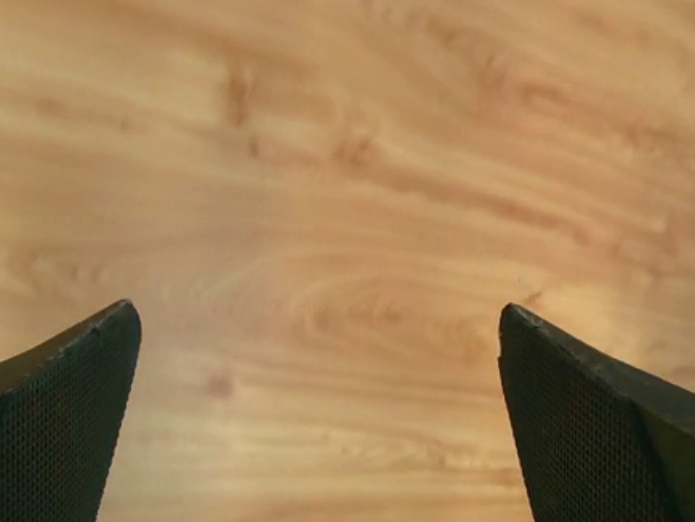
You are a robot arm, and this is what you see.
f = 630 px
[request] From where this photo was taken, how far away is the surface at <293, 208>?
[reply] From the lens, the surface at <293, 208> is about 38.6 cm away.
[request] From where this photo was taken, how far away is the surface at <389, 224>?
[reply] From the lens, the surface at <389, 224> is about 42.5 cm away.
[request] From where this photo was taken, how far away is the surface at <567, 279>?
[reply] From the lens, the surface at <567, 279> is about 52.4 cm away.
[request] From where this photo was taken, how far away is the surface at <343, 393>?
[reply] From the lens, the surface at <343, 393> is about 41.4 cm away.
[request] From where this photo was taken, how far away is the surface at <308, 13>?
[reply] From the lens, the surface at <308, 13> is about 38.2 cm away.
